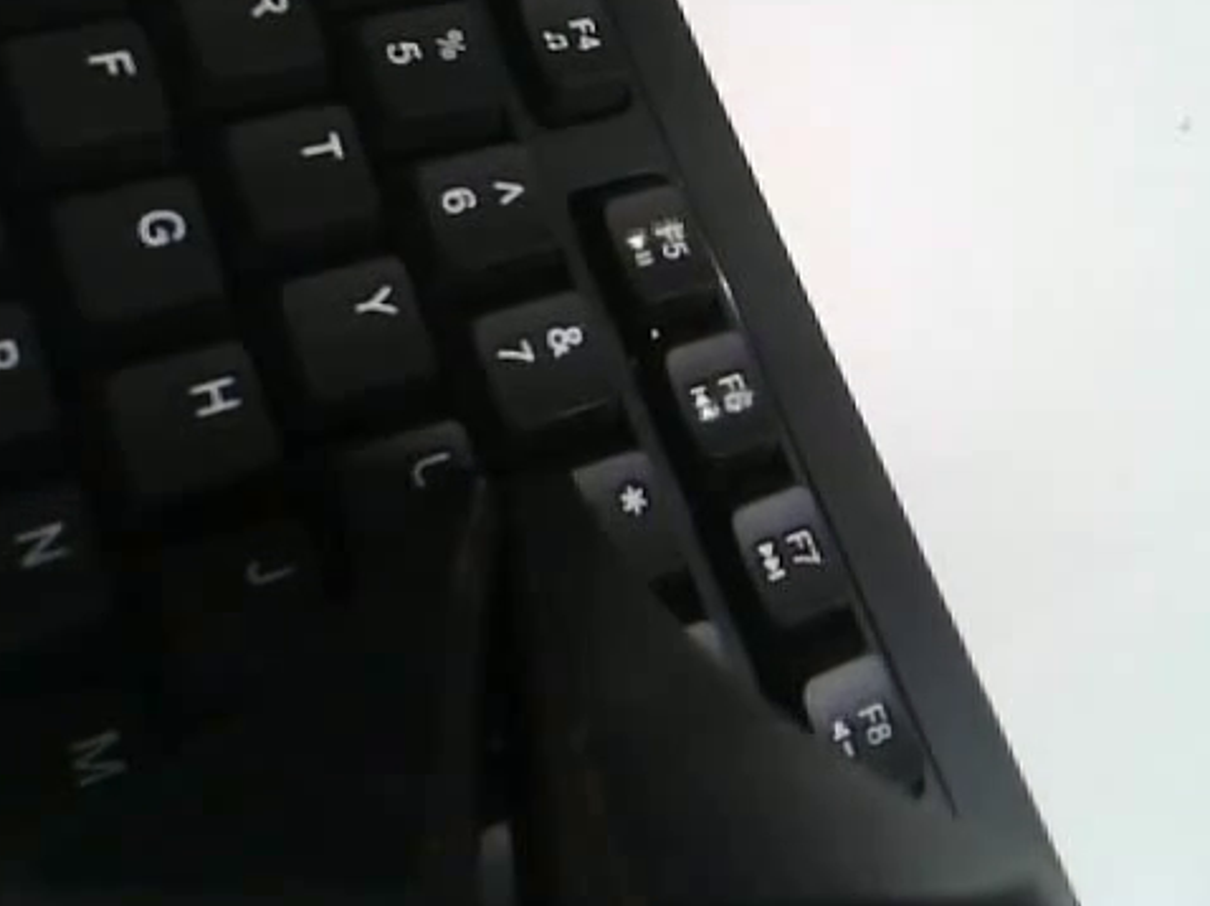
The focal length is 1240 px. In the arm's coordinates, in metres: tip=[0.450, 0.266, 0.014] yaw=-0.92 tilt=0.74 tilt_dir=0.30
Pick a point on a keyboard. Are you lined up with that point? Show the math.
Keyboard: at (208, 158)
Spot straight below the gripper: (474, 632)
Offset right in the image ~ -0.030 m
Offset up in the image ~ 0.049 m
Image right, in the arm's axes = (cos(yaw), sin(yaw)) = (cos(-0.92), sin(-0.92)) = (0.606, -0.796)
Image up, in the arm's axes = (-sin(yaw), cos(yaw)) = (0.796, 0.606)
Move = offset right * image right + offset up * image up = -0.030 * (0.606, -0.796) + 0.049 * (0.796, 0.606) = (0.021, 0.054) m
New position = tip + move = (0.450, 0.266) + (0.021, 0.054) = (0.471, 0.320) m
Distance to move = sqrt(0.021**2 + 0.054**2) = 0.058 m
Lined up (within 0.02 m)? 0.058 >= 0.02, so no
